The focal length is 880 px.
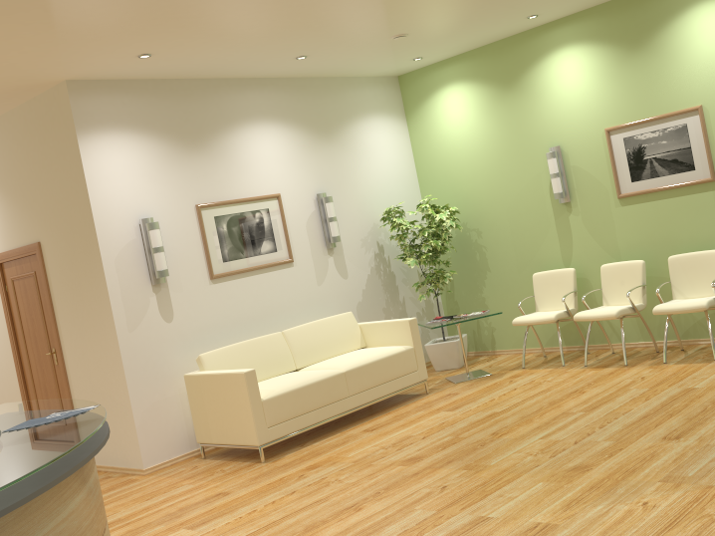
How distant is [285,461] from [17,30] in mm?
3658

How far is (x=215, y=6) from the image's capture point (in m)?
6.06

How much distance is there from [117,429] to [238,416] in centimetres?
126

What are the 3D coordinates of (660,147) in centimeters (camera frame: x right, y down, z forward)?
(284, -112, 810)

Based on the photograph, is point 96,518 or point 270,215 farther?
point 270,215

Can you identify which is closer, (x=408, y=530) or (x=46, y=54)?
(x=408, y=530)

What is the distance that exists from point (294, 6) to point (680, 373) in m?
4.24

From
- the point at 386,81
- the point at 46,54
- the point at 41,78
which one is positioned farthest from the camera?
the point at 386,81

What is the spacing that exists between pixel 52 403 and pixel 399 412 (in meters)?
4.16

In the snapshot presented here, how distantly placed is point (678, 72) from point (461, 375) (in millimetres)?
3624

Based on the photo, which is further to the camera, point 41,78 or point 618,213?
point 618,213

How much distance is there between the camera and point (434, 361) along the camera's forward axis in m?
9.57

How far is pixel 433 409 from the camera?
773cm

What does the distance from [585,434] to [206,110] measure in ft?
15.1

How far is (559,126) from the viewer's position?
8.83 meters

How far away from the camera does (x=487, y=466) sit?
18.7 feet

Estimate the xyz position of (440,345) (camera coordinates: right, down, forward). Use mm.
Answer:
(896, 829, 9492)

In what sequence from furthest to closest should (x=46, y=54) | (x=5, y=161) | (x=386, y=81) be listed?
1. (x=386, y=81)
2. (x=5, y=161)
3. (x=46, y=54)

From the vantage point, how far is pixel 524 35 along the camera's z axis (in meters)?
8.94

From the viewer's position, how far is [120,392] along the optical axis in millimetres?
7606

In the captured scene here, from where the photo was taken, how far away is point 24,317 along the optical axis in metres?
8.72

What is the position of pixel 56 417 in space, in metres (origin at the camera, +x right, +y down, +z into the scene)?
(-1.23, 0.61, 3.70)

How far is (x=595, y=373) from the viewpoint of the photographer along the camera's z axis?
786cm
